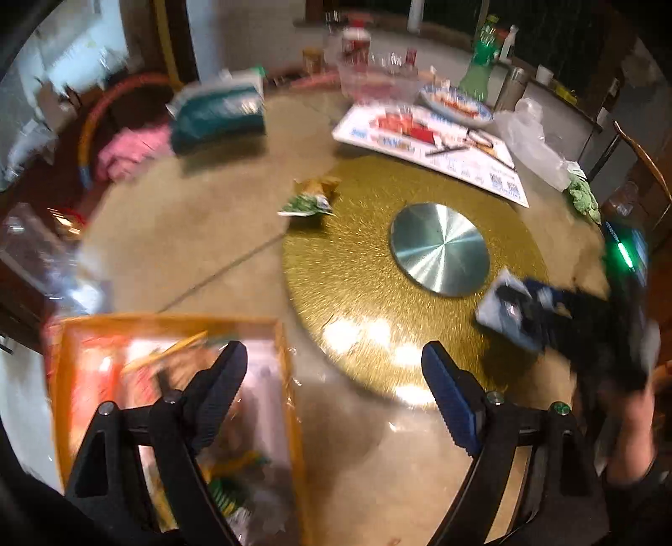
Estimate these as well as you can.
- camera depth of the green snack bag near [311, 198]: 23.3 centimetres
